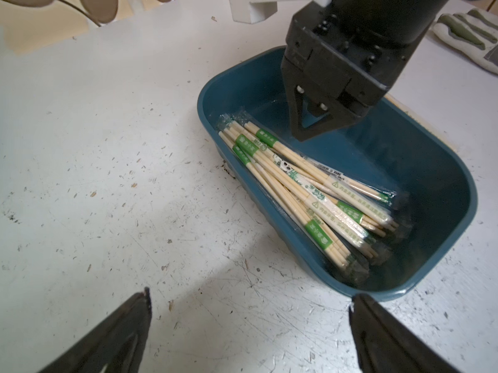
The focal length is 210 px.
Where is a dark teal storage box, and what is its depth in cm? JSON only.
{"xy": [394, 156], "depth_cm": 23.0}
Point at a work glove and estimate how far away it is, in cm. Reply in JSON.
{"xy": [479, 42], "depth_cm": 34.3}
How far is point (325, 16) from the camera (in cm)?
13.4
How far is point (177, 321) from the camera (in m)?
0.184
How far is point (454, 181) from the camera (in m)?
0.181
